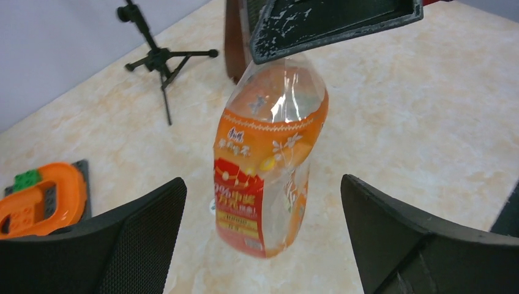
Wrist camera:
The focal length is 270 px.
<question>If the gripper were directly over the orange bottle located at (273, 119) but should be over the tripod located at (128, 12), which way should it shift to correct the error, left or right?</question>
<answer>left</answer>
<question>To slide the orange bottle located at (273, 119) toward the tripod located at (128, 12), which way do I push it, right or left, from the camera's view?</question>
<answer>left</answer>
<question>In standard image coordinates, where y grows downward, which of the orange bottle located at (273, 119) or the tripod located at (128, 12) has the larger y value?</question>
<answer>the orange bottle</answer>
